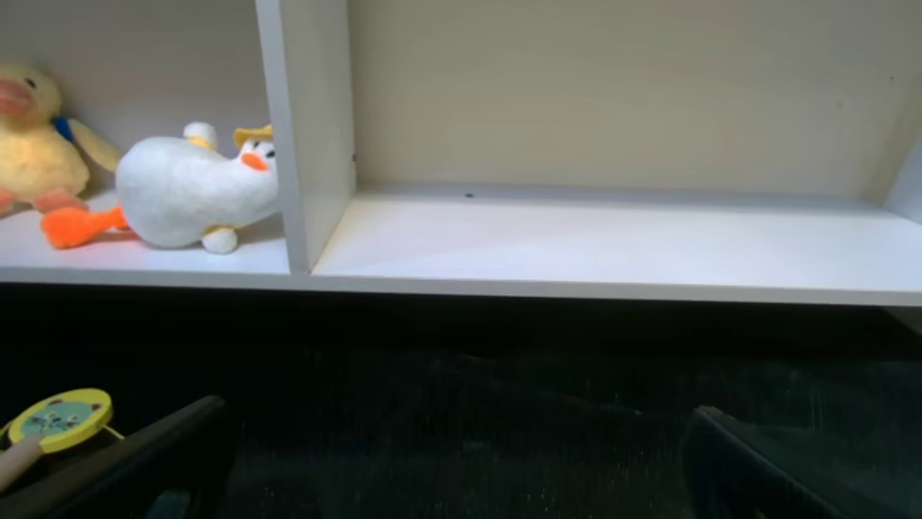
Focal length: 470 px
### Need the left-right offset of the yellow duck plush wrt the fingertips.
Roughly 0.341 meters left for the yellow duck plush.

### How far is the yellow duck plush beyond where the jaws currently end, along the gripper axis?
About 0.291 meters along the axis.

